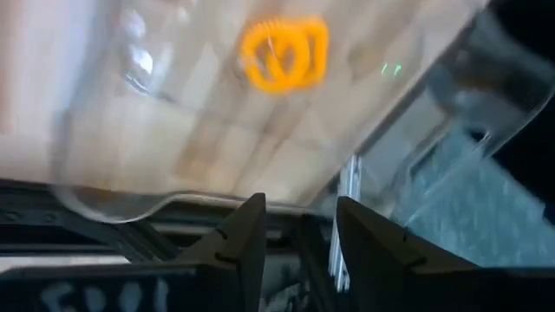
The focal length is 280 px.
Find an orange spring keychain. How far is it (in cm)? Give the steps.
Pixel: (280, 34)
Endpoints: (283, 20), (286, 91)
Size in the image = sqrt((286 - 283)^2 + (91 - 20)^2) = 71 px
Physical size: about 6.7 cm
Depth = focal length * physical size / size in the image = 280 * 6.7 / 71 = 26.4 cm
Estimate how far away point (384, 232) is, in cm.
7.5
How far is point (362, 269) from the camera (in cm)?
8.3
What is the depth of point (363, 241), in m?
0.081
